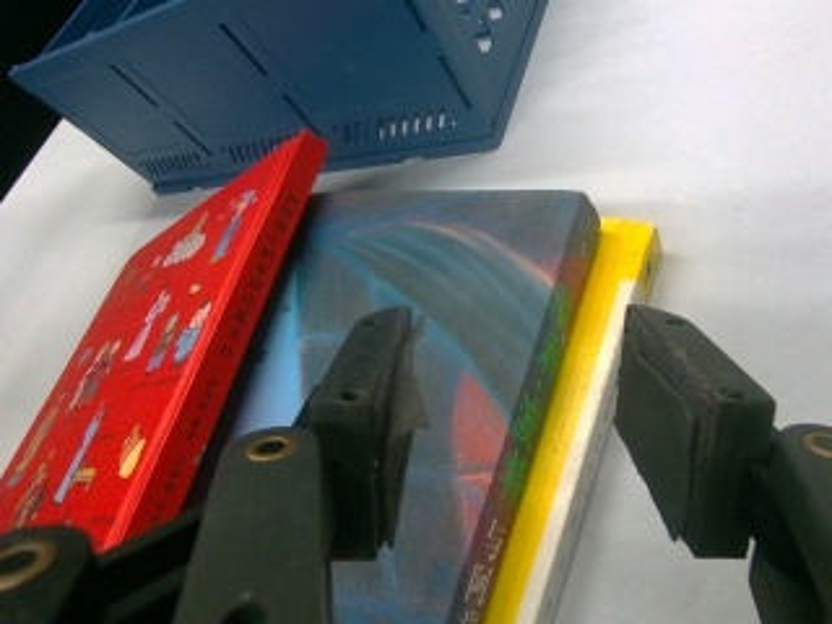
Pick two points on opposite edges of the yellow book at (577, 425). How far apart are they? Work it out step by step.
Physical size ≈ 1.7 cm
Edge pixels: (547, 416), (607, 434)
Size in the image = √((607 - 547)² + (434 - 416)²) = 63 px
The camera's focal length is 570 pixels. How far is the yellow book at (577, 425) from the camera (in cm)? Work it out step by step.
Distance from the camera = focal length · physical size / size in the image = 570 · 1.7 / 63 = 15.4 cm
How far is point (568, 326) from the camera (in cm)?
15.5
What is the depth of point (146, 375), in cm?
18.7
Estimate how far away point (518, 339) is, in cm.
14.4
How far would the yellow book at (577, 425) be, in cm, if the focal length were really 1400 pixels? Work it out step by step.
Distance from the camera = focal length · physical size / size in the image = 1400 · 1.7 / 63 = 37.8 cm
